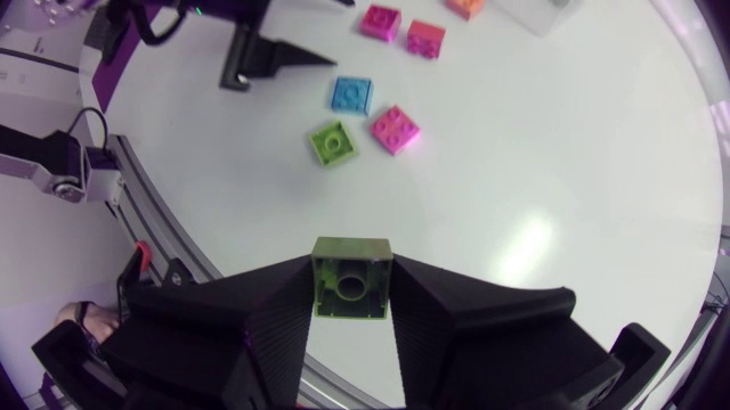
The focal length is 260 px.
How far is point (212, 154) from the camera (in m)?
0.269
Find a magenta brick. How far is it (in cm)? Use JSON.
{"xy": [394, 129], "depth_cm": 20.9}
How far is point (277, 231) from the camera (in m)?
0.251
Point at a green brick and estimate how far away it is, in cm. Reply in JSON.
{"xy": [350, 260], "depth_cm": 9.6}
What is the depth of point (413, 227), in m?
0.225
